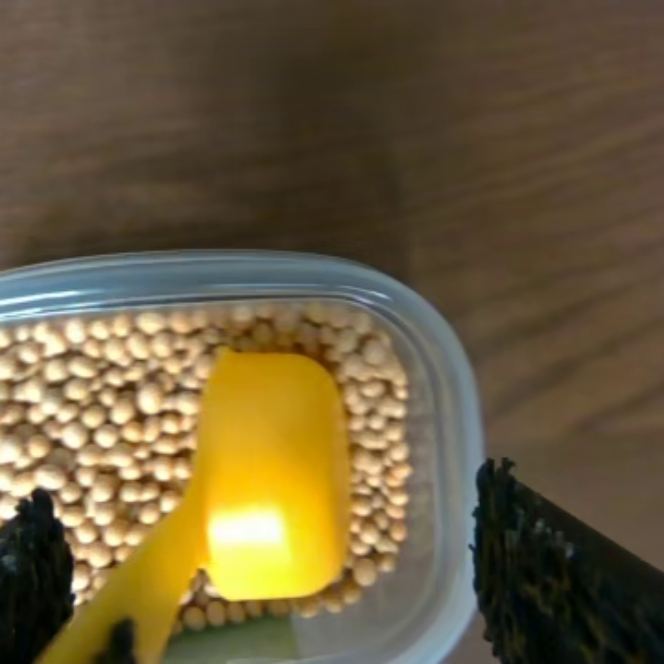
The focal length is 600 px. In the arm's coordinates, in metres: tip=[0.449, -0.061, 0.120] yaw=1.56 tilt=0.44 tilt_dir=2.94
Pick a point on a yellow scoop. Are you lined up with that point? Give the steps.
Yellow scoop: at (253, 528)
Going straight down, the gripper lands at: (231, 472)
Gap right in the picture: about 0.006 m
Gap up in the picture: about -0.013 m
Picture right, in the arm's axes = (cos(yaw), sin(yaw)) = (cos(1.56), sin(1.56)) = (0.011, 1.000)
Picture up, in the arm's axes = (-sin(yaw), cos(yaw)) = (-1.000, 0.011)
Move = gap right * picture right + gap up * picture up = 0.006 * (0.011, 1.000) + (-0.013) * (-1.000, 0.011) = (0.013, 0.006) m
Target = tip + move = (0.449, -0.061) + (0.013, 0.006) = (0.462, -0.055) m
Distance to move = sqrt(0.013^2 + 0.006^2) = 0.014 m
Lined up (within 0.02 m)? 0.014 < 0.02, so yes
